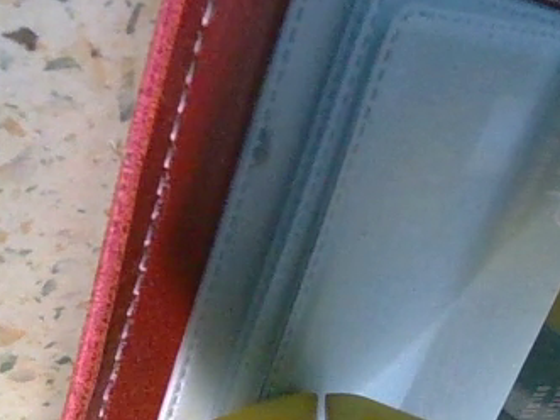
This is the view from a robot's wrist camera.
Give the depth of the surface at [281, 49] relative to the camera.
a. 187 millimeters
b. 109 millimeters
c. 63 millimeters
c. 63 millimeters
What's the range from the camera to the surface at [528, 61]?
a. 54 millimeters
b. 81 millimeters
b. 81 millimeters
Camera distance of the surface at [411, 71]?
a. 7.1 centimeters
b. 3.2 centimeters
a. 7.1 centimeters
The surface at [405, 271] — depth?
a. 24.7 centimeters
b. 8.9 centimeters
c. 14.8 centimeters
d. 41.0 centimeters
b. 8.9 centimeters
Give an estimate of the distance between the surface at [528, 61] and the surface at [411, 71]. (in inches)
0.8 inches
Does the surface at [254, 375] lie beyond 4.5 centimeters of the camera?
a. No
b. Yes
b. Yes
